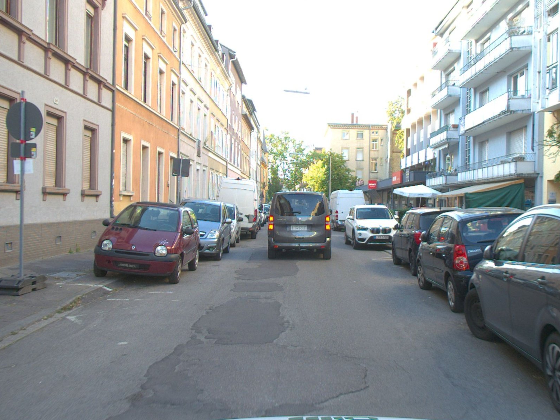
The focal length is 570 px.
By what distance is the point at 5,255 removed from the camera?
456 inches

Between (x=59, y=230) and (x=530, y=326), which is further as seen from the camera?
(x=59, y=230)

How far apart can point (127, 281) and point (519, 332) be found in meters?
7.77

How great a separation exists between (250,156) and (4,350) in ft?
223

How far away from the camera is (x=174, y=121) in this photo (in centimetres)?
2826

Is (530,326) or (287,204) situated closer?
(530,326)

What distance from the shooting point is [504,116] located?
87.8 ft

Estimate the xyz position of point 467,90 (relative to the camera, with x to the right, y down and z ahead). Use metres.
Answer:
(12.08, -7.36, 36.03)

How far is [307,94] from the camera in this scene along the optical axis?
96.2 ft

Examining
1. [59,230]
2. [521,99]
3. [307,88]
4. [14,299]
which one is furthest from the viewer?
[307,88]

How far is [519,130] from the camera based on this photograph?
27408mm

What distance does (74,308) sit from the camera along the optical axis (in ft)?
27.7

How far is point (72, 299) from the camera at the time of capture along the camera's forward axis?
880 centimetres

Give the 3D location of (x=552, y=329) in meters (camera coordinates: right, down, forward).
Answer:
(2.28, 0.96, 4.66)

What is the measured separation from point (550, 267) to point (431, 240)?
18.9 ft

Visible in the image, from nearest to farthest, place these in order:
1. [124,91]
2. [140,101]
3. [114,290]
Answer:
[114,290], [124,91], [140,101]

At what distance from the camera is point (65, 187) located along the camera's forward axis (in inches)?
585

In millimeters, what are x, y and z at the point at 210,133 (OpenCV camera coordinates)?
(-4874, -5127, 39877)

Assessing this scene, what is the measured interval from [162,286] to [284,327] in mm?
4230

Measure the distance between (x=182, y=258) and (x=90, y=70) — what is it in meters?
8.57

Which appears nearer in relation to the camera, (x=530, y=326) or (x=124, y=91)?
(x=530, y=326)

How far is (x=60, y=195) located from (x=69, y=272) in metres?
3.44

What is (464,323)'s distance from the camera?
7.77 m
